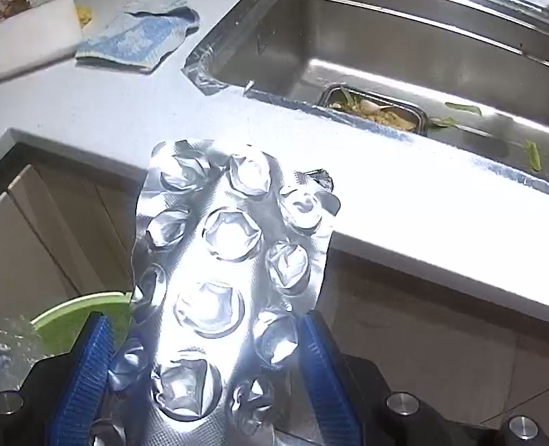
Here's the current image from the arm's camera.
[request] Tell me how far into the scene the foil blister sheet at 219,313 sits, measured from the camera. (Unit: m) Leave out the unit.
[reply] 0.112
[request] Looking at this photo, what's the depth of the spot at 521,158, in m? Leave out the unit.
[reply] 0.559
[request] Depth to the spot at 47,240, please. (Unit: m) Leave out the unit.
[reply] 0.416
